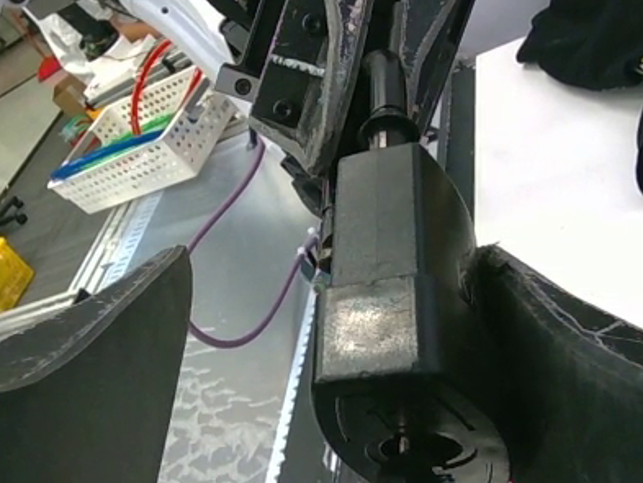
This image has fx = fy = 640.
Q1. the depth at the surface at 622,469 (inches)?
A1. Roughly 2.9 inches

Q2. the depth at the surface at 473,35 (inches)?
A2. Roughly 30.6 inches

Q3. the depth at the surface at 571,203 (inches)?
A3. Roughly 20.6 inches

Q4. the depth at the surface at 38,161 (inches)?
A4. Roughly 174.5 inches

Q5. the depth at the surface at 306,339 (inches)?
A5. Roughly 23.5 inches

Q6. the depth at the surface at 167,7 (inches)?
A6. Roughly 18.9 inches

